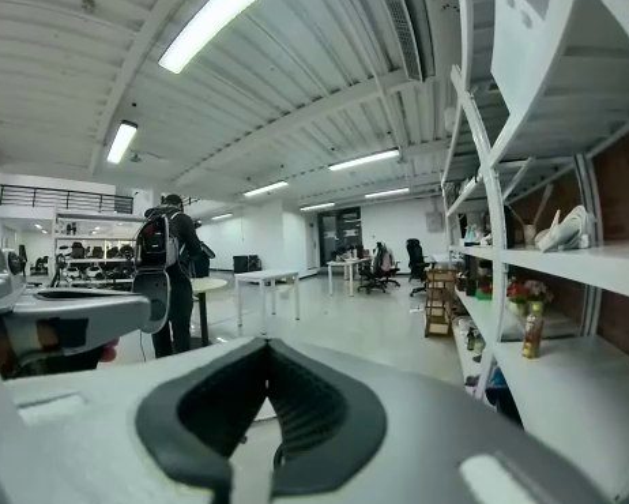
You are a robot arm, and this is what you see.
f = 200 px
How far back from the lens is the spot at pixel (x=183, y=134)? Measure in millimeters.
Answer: Approximately 2280 mm.
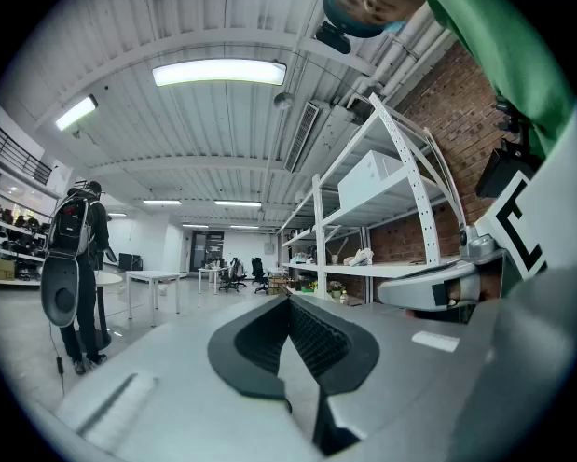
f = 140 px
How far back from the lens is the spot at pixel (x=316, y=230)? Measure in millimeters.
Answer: Approximately 1401 mm.
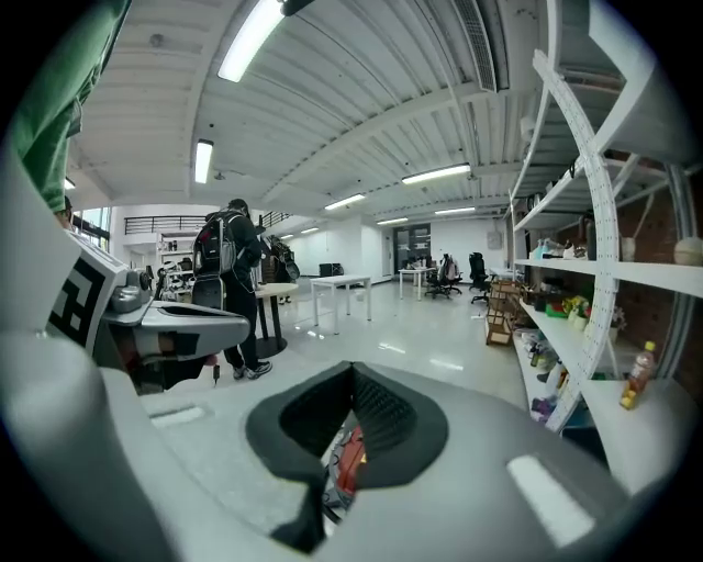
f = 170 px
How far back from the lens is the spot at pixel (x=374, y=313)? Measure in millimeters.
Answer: Approximately 3104 mm.
